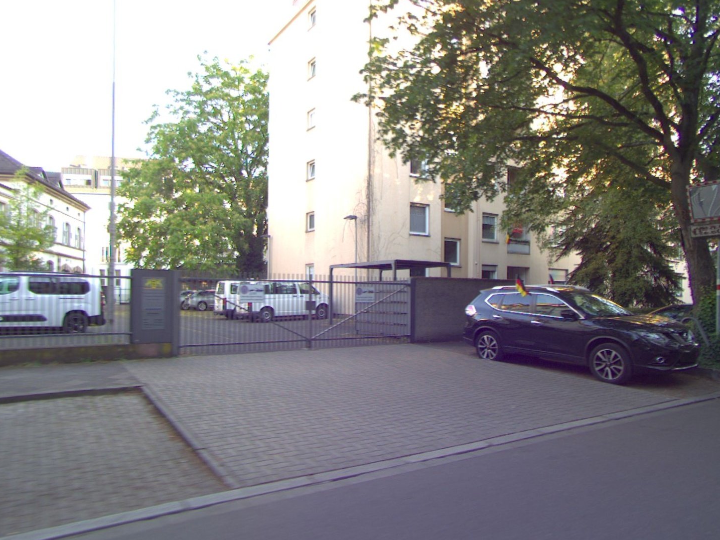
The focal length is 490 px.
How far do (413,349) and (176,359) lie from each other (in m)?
5.38

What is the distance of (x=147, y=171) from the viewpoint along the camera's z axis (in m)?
33.2

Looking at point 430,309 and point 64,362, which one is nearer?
point 64,362

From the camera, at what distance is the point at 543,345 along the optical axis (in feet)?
33.6

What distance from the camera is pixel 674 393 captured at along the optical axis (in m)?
8.08

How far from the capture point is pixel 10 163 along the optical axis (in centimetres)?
3439

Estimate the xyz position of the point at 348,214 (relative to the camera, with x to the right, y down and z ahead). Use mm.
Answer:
(-559, -2479, 23129)

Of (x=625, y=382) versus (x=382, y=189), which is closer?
(x=625, y=382)

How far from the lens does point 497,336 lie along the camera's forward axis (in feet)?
36.5

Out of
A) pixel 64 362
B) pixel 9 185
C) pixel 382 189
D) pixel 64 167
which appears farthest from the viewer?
pixel 64 167

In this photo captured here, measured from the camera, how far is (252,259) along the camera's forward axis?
39.0m

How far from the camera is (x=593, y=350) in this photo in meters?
9.36

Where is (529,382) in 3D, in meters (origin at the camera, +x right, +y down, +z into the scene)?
(2.81, 1.82, 8.36)

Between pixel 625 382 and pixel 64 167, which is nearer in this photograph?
pixel 625 382

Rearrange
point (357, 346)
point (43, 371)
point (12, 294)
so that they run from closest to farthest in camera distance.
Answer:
point (43, 371) → point (357, 346) → point (12, 294)

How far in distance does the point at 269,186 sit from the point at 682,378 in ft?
86.5

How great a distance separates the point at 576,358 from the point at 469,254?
1787 cm

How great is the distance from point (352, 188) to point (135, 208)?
17787 mm

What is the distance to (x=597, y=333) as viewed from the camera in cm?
926

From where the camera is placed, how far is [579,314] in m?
9.68

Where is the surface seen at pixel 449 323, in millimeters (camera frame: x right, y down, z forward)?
(2599, 1496, 14512)

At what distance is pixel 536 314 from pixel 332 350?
4418 millimetres

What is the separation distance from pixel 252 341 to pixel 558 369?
23.6 feet
